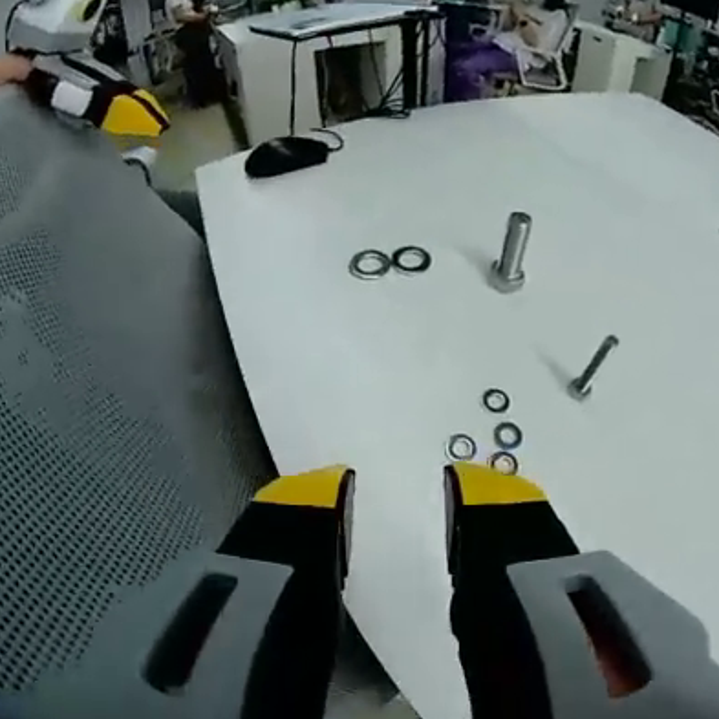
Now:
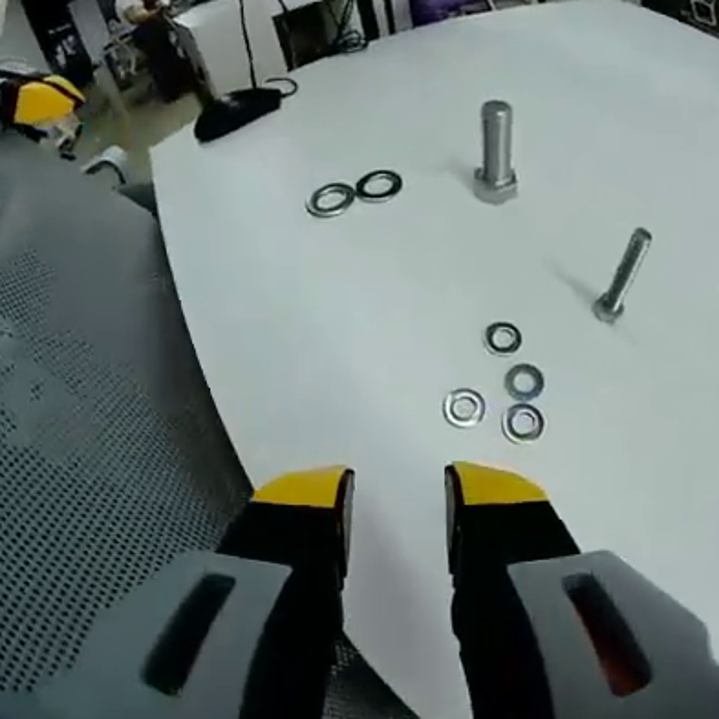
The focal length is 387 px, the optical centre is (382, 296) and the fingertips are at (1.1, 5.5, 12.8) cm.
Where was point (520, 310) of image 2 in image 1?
[510, 381]
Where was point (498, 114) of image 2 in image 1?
[521, 225]
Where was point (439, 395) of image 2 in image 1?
[441, 437]
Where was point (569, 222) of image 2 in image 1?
[560, 316]
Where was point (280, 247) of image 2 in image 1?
[321, 301]
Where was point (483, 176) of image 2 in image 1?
[499, 268]
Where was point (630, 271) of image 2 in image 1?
[599, 363]
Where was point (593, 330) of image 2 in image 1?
[567, 406]
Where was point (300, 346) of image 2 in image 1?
[334, 386]
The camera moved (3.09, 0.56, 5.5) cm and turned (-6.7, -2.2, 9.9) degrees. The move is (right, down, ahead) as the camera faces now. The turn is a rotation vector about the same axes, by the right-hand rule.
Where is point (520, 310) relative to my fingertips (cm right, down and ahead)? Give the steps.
In image 1: (510, 381)
Lens distortion: too large to triangulate
Depth ~ 19.8 cm
Right of the camera ~ 7.4 cm
Down from the camera ~ 0.7 cm
From the fingertips = (right, down, depth) - fingertips = (7.4, 0.7, 19.8) - (1.1, 5.5, 12.8) = (6.3, -4.8, 7.0) cm
Between the fingers? no
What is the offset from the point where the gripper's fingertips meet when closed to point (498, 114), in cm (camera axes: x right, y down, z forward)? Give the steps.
In image 1: (521, 225)
Lens distortion: too large to triangulate
Depth ~ 20.0 cm
Right of the camera ~ 6.7 cm
Down from the camera ~ -10.6 cm
From the fingertips = (right, down, depth) - fingertips = (6.7, -10.6, 20.0) - (1.1, 5.5, 12.8) = (5.6, -16.1, 7.2) cm
Between the fingers? no
